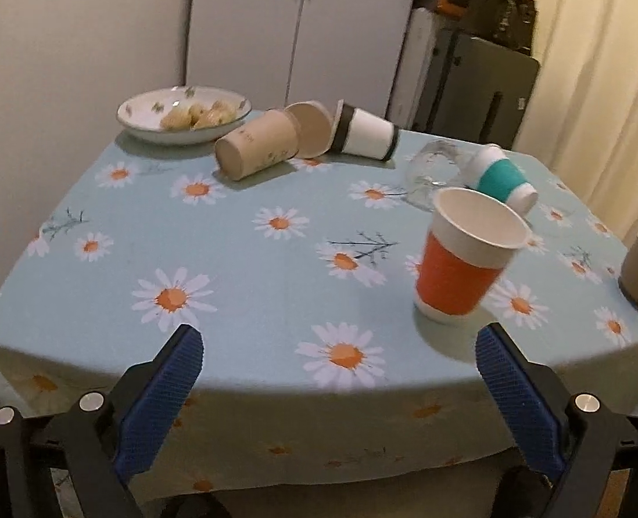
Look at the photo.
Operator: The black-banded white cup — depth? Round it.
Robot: 45 cm
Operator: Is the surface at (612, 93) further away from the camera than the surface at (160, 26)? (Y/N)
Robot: N
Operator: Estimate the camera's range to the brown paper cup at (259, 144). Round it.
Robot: 38 cm
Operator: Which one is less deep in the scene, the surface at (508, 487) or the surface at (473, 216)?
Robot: the surface at (473, 216)
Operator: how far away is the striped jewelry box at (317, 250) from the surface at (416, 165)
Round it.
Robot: can't see any striped jewelry box
